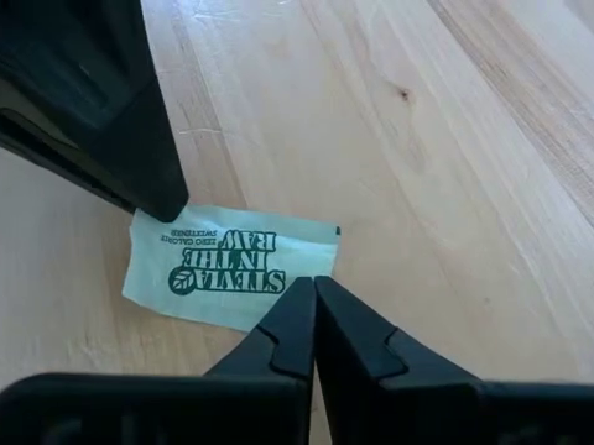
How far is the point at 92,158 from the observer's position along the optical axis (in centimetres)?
8.8

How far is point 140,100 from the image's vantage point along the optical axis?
0.094 metres

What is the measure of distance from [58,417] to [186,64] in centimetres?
13.8

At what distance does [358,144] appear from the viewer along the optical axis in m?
0.135

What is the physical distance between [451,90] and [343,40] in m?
0.044

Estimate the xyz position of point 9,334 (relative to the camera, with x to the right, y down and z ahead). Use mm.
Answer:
(-82, 32, 106)

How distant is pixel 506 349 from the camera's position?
110 millimetres

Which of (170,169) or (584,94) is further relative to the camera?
(584,94)

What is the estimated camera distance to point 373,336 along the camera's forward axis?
7.2cm

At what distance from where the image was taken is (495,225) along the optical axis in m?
0.124

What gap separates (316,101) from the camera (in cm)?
14.1

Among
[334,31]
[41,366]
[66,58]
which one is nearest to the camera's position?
[66,58]

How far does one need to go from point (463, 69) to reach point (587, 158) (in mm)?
49

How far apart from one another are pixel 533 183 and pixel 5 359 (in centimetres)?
16.4

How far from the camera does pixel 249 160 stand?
0.430ft

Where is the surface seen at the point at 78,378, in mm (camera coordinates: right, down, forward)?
(-19, 14, 33)

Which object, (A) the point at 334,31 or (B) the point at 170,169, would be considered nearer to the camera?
(B) the point at 170,169

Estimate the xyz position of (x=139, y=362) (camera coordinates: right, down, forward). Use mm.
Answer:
(-43, 38, 105)

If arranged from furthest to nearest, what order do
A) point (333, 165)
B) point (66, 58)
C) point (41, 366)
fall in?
1. point (333, 165)
2. point (41, 366)
3. point (66, 58)

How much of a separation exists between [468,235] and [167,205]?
88mm

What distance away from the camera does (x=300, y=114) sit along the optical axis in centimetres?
13.9

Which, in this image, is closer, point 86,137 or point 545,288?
point 86,137

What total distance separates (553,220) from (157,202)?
0.116m
